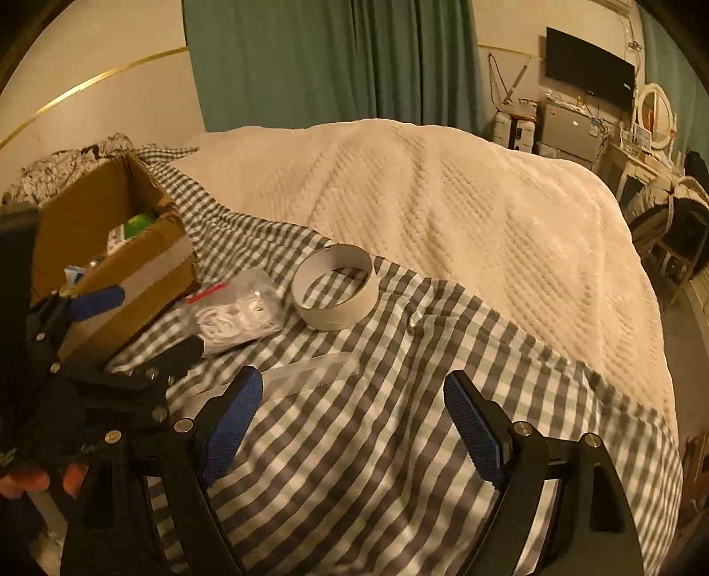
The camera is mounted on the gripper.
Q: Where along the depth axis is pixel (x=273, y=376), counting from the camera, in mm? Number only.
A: 215
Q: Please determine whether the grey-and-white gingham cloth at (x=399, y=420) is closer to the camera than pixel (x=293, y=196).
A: yes
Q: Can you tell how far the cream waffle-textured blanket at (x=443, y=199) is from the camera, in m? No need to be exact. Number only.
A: 0.32
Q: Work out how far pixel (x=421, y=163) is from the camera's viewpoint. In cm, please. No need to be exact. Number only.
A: 36
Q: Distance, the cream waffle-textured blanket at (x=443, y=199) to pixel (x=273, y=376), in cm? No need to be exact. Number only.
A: 28
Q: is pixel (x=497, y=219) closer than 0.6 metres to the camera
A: yes
